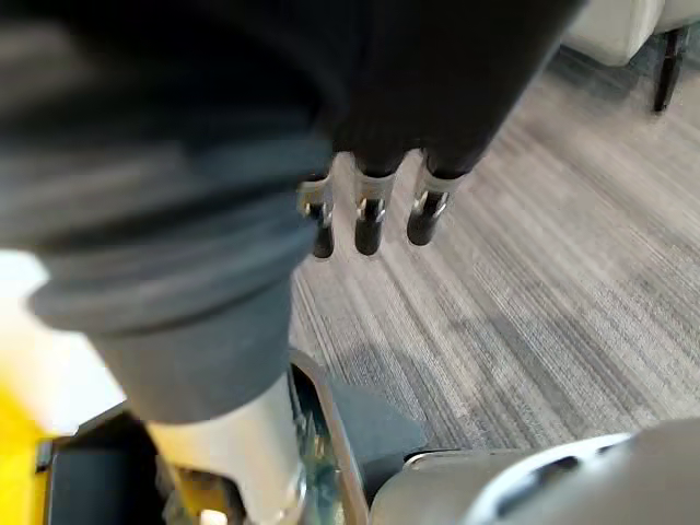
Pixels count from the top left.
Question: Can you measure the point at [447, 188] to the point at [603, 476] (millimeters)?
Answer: 119

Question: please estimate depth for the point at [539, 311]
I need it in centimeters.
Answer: 50.3

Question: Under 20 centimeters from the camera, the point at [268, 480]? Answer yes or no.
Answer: Yes.

